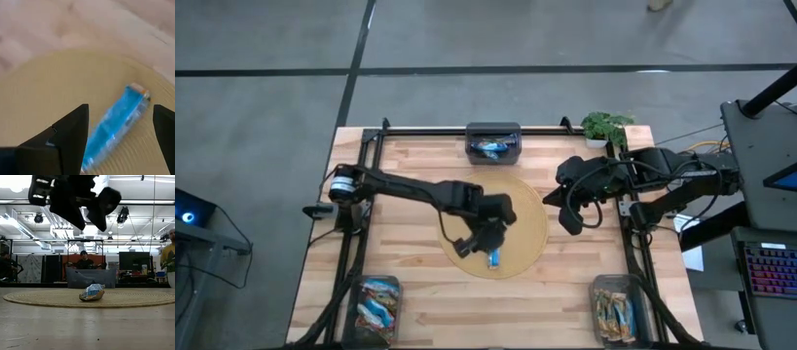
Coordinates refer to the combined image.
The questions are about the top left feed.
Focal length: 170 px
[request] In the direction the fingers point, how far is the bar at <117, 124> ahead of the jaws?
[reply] ~7.7 centimetres
